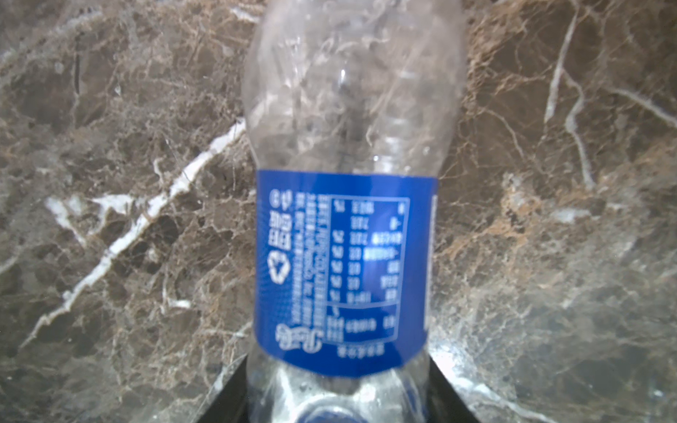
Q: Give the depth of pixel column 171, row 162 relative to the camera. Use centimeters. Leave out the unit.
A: 12
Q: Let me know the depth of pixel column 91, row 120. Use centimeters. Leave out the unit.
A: 12
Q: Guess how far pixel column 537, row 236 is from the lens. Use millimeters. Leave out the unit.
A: 112
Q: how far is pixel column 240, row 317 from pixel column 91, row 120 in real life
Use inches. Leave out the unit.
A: 4
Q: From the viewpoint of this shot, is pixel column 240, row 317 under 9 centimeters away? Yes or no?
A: no
